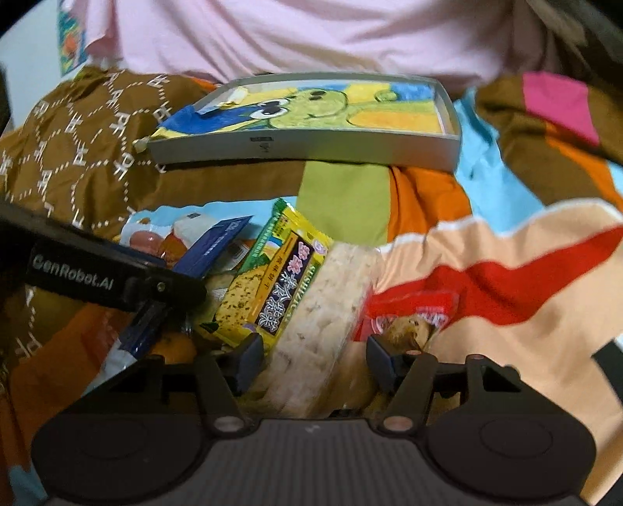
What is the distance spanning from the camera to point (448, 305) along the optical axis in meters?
0.164

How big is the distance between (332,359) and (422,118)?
310 mm

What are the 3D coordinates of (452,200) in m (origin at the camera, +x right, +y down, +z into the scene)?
(0.107, -0.054, 0.200)

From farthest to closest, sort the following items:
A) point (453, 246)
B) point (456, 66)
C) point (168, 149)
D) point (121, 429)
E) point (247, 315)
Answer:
point (456, 66) > point (168, 149) > point (453, 246) > point (247, 315) > point (121, 429)

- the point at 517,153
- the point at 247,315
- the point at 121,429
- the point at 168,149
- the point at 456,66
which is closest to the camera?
the point at 121,429

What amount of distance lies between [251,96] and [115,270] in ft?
1.434

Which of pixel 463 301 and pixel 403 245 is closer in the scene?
pixel 463 301

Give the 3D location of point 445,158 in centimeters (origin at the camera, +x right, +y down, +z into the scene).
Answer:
(11.1, -9.4, 21.3)

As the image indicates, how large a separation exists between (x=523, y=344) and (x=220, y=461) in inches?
6.13

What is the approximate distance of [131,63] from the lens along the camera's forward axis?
363 mm

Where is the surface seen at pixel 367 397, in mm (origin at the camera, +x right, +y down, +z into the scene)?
(28, 67, 140)

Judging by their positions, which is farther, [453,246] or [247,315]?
[453,246]

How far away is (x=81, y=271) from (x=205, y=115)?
0.371 m

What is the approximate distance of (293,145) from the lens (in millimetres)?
243

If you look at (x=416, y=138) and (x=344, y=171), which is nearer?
(x=416, y=138)

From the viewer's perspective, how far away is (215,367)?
81 mm

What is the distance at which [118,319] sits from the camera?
0.575ft

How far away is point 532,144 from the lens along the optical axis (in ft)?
0.665

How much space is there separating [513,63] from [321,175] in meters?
0.416

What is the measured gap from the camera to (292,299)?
182mm

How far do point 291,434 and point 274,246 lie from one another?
14.2 cm

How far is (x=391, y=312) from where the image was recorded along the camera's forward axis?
18.1 centimetres

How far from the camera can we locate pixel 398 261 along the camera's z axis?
0.202m
